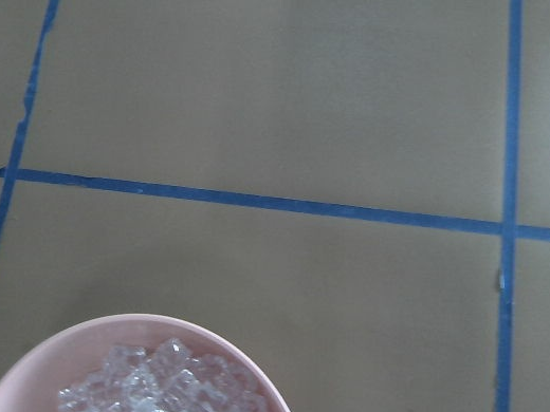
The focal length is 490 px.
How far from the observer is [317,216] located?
38.7cm

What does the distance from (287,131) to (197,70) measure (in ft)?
0.32

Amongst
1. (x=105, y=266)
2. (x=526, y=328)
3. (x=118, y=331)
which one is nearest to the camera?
(x=118, y=331)

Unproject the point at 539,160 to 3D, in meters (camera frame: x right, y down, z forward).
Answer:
(0.207, -0.036, 0.380)

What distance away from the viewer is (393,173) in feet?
1.27

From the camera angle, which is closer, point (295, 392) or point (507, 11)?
point (295, 392)

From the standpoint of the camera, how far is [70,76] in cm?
42.7

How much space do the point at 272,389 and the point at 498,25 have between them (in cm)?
33.9

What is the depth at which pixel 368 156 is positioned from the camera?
0.39 meters

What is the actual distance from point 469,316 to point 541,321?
0.169ft

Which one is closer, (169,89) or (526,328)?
(526,328)

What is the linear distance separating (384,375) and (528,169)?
0.636ft

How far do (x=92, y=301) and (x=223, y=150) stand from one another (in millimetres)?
159

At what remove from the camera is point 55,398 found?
0.33 meters

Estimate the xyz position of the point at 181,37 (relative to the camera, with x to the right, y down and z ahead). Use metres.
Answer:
(-0.082, -0.148, 0.425)

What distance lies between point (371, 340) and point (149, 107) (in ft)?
0.86

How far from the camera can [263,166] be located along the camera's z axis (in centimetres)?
39.8

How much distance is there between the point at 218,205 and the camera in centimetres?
39.5

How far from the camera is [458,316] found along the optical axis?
0.36 meters

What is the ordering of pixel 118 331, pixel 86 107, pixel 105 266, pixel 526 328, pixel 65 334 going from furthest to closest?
pixel 86 107
pixel 105 266
pixel 526 328
pixel 118 331
pixel 65 334

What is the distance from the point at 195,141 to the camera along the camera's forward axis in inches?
16.01

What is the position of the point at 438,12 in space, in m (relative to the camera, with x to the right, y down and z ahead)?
(0.139, -0.165, 0.409)

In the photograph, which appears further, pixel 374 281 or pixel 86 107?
pixel 86 107
